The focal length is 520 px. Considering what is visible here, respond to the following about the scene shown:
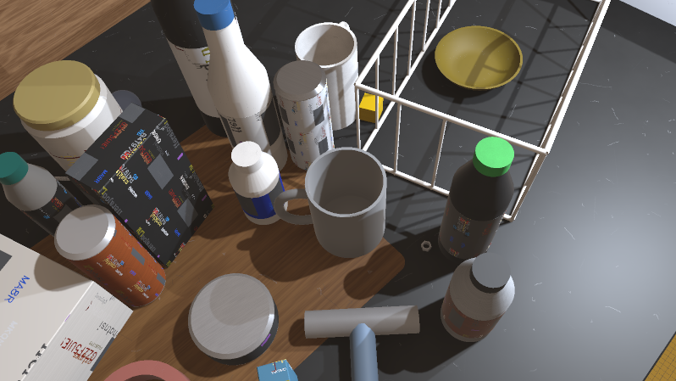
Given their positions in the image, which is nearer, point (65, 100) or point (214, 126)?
point (65, 100)

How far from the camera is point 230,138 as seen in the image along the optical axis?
56.0 centimetres

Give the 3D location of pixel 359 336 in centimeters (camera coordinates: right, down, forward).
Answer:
(2.0, 13.8, 48.9)

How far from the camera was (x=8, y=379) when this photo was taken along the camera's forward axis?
0.424 m

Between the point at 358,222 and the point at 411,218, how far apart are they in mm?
109

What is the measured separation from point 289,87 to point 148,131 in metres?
0.139

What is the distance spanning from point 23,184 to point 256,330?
0.883 feet

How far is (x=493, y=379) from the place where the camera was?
488 mm

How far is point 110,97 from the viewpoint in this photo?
20.85 inches

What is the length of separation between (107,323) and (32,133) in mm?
198

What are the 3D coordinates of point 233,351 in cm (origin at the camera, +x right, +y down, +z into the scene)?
(-9.7, 15.0, 48.0)

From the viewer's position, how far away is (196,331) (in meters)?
0.491

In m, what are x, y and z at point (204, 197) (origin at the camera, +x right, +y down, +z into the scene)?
(-0.147, 0.008, 0.571)

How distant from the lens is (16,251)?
484mm

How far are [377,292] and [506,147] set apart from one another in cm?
20.7

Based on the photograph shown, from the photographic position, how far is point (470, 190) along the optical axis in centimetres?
43.9

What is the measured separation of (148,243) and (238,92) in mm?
174

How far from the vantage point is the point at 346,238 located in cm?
51.4

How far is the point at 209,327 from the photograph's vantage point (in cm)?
49.3
